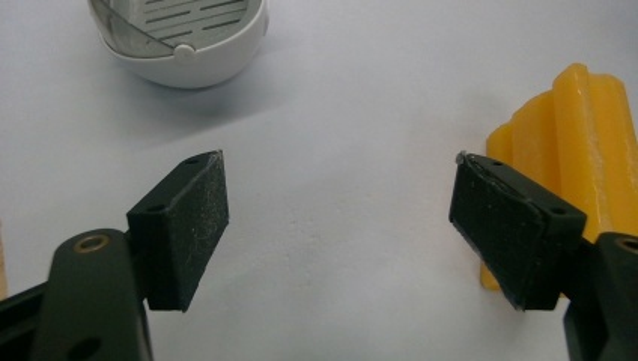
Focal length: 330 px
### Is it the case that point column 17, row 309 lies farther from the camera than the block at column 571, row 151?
No.

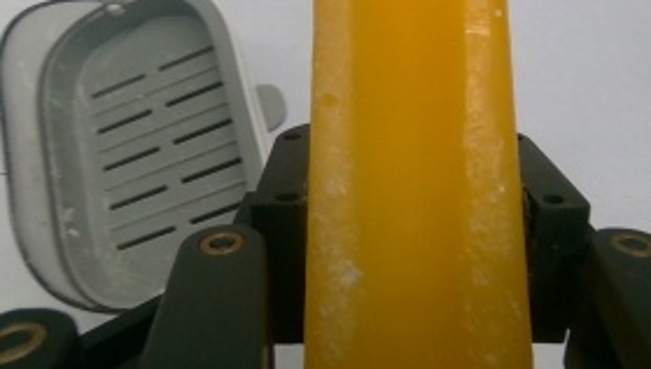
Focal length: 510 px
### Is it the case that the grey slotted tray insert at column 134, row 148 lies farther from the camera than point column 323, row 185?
Yes.

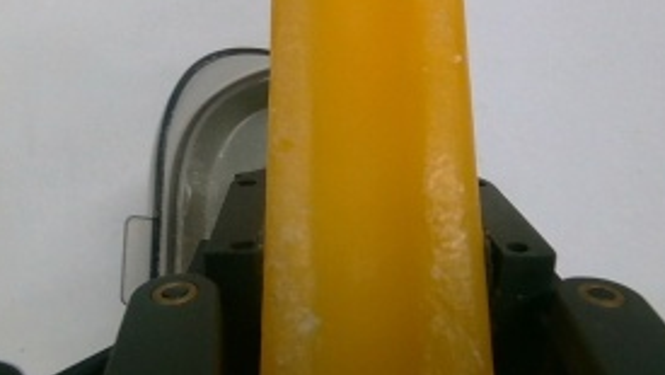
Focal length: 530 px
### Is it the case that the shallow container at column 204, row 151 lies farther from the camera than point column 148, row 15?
No.

